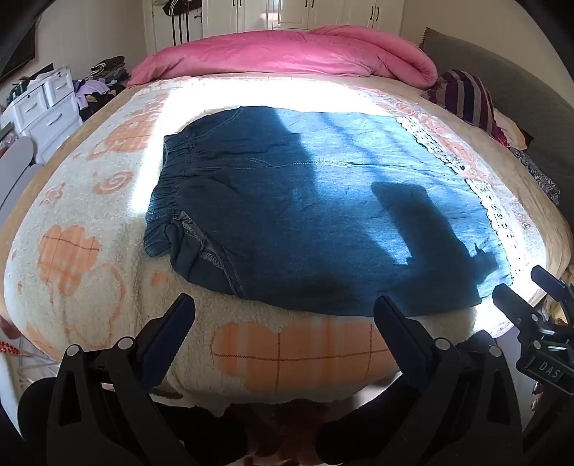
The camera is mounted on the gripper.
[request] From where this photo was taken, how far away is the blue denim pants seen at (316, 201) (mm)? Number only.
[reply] 218
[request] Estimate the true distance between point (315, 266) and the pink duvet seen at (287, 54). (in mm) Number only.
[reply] 841
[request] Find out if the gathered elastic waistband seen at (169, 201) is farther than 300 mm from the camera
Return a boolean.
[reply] False
